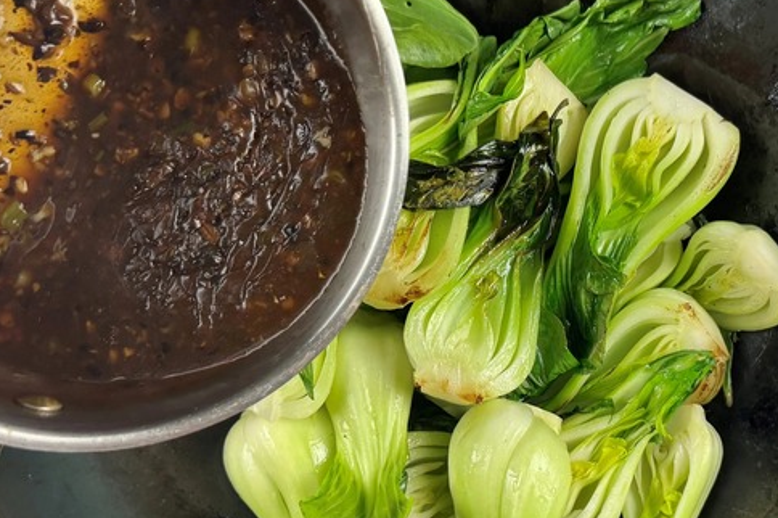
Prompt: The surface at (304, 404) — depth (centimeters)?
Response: around 52.2 cm

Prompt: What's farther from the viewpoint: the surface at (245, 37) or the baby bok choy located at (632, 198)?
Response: the baby bok choy located at (632, 198)

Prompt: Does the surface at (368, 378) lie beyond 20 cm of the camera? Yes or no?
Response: yes

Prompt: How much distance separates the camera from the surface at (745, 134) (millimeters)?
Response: around 541 mm

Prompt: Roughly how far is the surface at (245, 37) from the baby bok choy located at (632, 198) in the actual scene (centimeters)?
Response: around 15.6 cm

